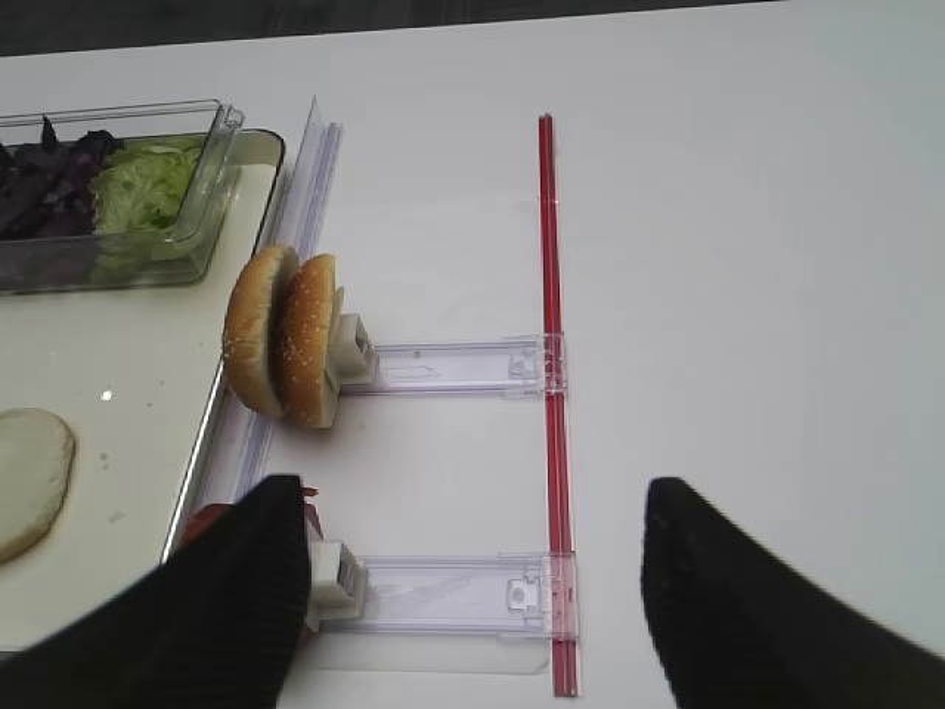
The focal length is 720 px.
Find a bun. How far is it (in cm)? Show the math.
Position in the image: (257, 299)
Edges: (250, 409), (266, 247)
Span in the image = √((266 - 250)² + (409 - 247)²) = 163 px
Real span ≈ 8.1 cm
Depth = focal length × real span / span in the image = 720 × 8.1 / 163 = 35.8 cm
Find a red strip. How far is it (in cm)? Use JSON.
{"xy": [558, 505], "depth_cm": 35.5}
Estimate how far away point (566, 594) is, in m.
0.33
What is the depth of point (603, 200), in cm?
48.0
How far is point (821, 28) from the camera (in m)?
0.57
